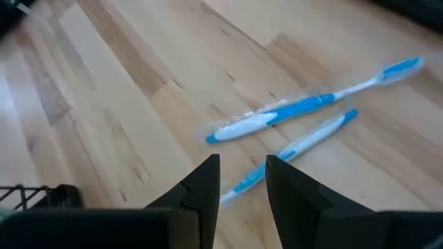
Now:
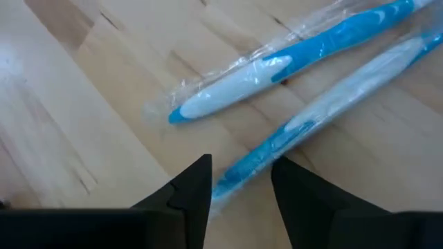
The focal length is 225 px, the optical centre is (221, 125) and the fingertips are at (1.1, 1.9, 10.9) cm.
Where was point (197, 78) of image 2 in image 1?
[226, 118]
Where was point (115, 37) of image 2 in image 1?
[178, 92]
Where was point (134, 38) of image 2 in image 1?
[190, 94]
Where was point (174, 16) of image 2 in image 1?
[215, 86]
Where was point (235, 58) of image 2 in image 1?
[248, 111]
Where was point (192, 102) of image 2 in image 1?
[222, 130]
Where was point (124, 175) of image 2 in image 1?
[171, 172]
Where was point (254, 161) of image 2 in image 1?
[258, 173]
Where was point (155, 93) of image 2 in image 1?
[198, 125]
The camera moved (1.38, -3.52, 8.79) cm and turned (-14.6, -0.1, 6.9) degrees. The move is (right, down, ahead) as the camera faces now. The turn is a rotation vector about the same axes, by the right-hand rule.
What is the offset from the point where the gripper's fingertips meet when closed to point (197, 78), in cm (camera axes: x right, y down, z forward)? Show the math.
In image 1: (226, 118)
Lens distortion: small
With the camera's turn undone = (226, 118) rotated by (14.6, 0.1, -6.9) degrees = (222, 58)
Parallax in x = 222 - 197 = 25 px
Pixels from centre = 222 - 221 = 1 px
Depth = (focal length · move right - pixels from centre · move ahead) / parallax = (225 · 1.38 - 1 · 8.79) / 25 = (310.5 - 8.79) / 25 = 301.71 / 25 = 12.1 cm
Right of the camera = (x - centre x) · depth / focal length = (197 - 221) · 12.1 / 225 = -1.3 cm
Down from the camera = (y - centre y) · depth / focal length = (78 - 125) · 12.1 / 225 = -2.5 cm
Offset = (right, down, depth) - fingertips = (-1.3, -2.5, 12.1) - (1.1, 1.9, 10.9) = (-2.4, -4.4, 1.2) cm
If I closed now, would that point be between the fingertips? no
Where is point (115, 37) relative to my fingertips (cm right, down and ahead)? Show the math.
In image 1: (178, 92)
Lens distortion: small
With the camera's turn undone = (178, 92) rotated by (14.6, 0.1, -6.9) degrees = (168, 36)
Parallax in x = 168 - 115 = 53 px
Pixels from centre = 168 - 221 = -53 px
Depth = (focal length · move right - pixels from centre · move ahead) / parallax = (225 · 1.38 - (-53) · 8.79) / 53 = (310.5 - (-465.87)) / 53 = 776.37 / 53 = 14.6 cm
Right of the camera = (x - centre x) · depth / focal length = (115 - 221) · 14.6 / 225 = -6.9 cm
Down from the camera = (y - centre y) · depth / focal length = (37 - 125) · 14.6 / 225 = -5.7 cm
Offset = (right, down, depth) - fingertips = (-6.9, -5.7, 14.6) - (1.1, 1.9, 10.9) = (-8.0, -7.6, 3.7) cm
If I closed now, would that point be between the fingertips? no
